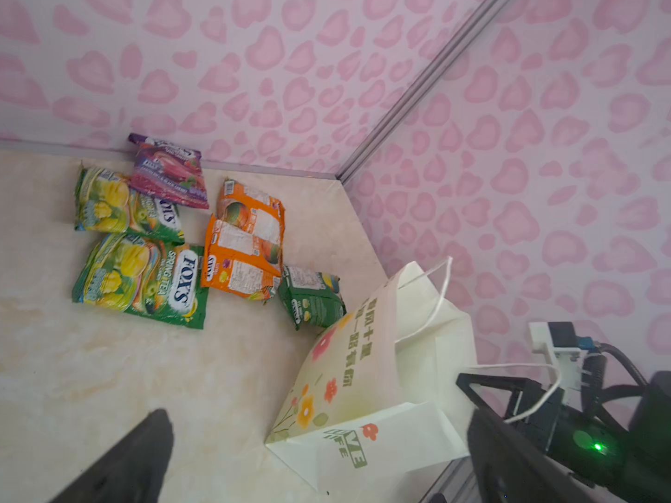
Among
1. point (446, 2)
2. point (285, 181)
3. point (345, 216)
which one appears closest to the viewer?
point (446, 2)

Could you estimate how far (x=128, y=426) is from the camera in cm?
37.2

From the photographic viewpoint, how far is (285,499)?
1.454 feet

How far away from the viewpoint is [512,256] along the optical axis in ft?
2.305

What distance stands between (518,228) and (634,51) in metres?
0.321

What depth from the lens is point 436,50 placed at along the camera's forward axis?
2.355ft

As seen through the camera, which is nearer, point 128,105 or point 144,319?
point 144,319

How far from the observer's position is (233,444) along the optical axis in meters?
0.433

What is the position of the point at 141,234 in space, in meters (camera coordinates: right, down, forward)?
(-0.289, -0.023, 0.450)

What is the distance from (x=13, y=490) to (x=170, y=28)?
21.58 inches

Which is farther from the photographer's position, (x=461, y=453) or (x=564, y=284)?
(x=564, y=284)

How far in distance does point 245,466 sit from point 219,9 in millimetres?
613

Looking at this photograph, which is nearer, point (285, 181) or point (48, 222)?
point (48, 222)

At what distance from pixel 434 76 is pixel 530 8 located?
0.199m

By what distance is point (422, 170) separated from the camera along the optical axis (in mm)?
818

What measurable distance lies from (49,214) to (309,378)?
435 mm

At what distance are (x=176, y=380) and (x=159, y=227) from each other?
214 millimetres

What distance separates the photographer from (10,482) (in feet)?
0.967

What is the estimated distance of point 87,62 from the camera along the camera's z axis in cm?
42.0

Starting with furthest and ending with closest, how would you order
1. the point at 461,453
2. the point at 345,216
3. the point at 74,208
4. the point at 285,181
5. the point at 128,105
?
the point at 345,216 > the point at 285,181 > the point at 128,105 > the point at 74,208 > the point at 461,453

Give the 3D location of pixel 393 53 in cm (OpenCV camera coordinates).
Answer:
(12.1, -39.6, 66.7)

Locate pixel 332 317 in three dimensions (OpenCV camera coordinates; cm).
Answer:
(-0.8, 11.9, 60.4)

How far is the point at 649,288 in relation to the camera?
56.5 centimetres
